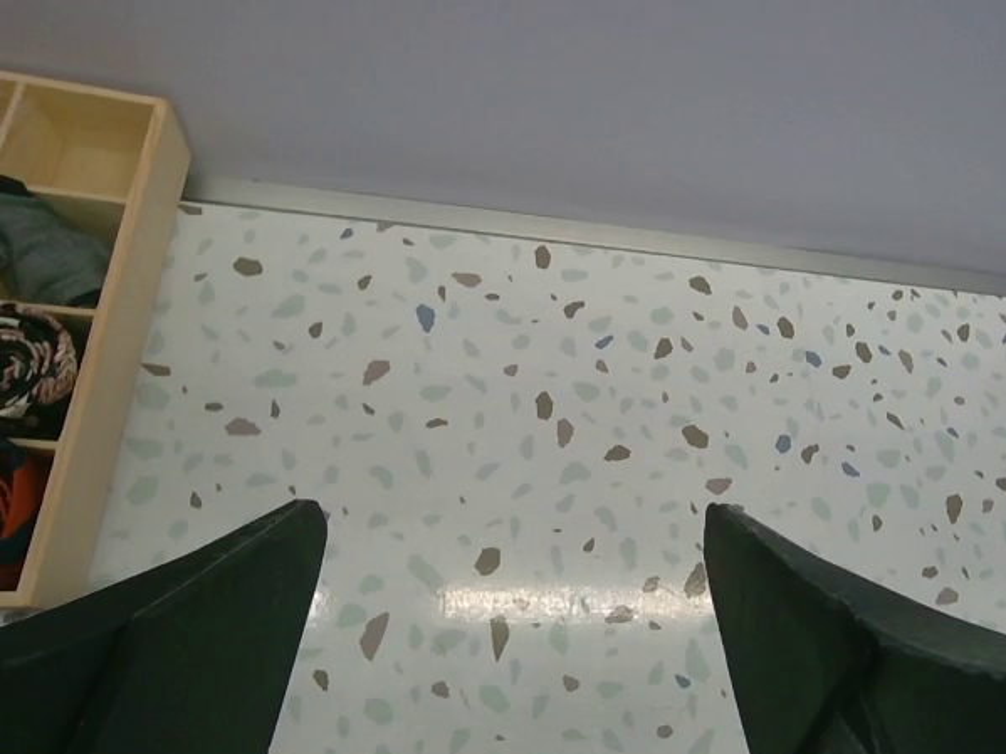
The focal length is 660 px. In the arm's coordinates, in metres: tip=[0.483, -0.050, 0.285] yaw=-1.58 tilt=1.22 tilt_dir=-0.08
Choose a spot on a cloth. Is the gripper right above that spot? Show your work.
Cloth: at (39, 365)
Going straight down, the gripper lands at: (439, 608)
Gap right in the picture ~ -0.216 m
Gap up in the picture ~ 0.112 m
Picture right, in the arm's axes = (cos(yaw), sin(yaw)) = (cos(-1.58), sin(-1.58)) = (-0.009, -1.000)
Picture up, in the arm's axes = (-sin(yaw), cos(yaw)) = (1.000, -0.009)
Move = gap right * picture right + gap up * picture up = -0.216 * (-0.009, -1.000) + 0.112 * (1.000, -0.009) = (0.114, 0.215) m
New position = tip + move = (0.483, -0.050) + (0.114, 0.215) = (0.597, 0.165) m
Distance to move = sqrt(0.114**2 + 0.215**2) = 0.243 m
Lined up (within 0.02 m)? 0.243 >= 0.02, so no
